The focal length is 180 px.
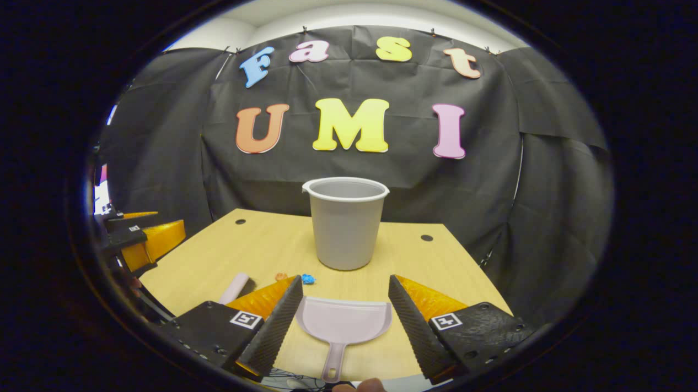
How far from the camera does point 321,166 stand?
821 millimetres

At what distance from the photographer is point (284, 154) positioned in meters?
0.815

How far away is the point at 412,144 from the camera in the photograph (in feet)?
2.454

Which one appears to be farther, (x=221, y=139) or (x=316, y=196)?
(x=221, y=139)

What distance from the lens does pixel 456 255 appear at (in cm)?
51.4

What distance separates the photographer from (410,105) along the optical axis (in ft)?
2.328

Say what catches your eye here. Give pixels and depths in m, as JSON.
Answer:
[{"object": "blue scrap", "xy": [309, 278], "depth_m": 0.390}, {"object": "grey garbage bin", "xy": [346, 222], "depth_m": 0.400}, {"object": "desktop", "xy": [436, 267], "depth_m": 0.461}, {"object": "broom", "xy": [234, 288], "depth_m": 0.278}, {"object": "pale pink dustpan", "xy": [343, 322], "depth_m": 0.279}]

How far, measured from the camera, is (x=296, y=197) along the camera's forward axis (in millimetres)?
867

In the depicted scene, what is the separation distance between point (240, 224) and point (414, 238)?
733 millimetres

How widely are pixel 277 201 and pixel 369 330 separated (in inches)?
31.78

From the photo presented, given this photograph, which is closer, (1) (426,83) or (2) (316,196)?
(2) (316,196)

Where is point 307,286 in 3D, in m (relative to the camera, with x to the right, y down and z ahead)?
(-0.106, 0.263, 0.386)

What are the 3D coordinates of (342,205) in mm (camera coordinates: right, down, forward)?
(-14, 22, 379)

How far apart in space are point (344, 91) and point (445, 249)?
91.8cm

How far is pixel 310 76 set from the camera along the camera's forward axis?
715mm

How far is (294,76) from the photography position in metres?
0.707

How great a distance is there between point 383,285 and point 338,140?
70.2 centimetres

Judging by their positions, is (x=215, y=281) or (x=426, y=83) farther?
(x=426, y=83)
